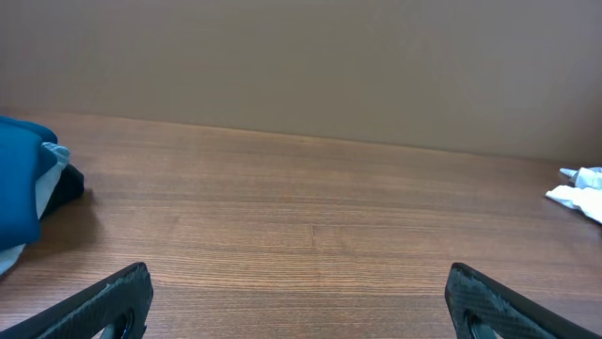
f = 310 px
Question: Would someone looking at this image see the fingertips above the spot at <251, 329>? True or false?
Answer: True.

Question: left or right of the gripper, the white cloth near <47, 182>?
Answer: left

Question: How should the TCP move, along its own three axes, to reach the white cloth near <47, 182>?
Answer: Left by 24.7 cm, down by 6.8 cm and forward by 18.7 cm.

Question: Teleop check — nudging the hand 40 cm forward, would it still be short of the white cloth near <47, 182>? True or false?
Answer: False.

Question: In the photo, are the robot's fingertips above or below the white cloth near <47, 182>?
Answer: Below.

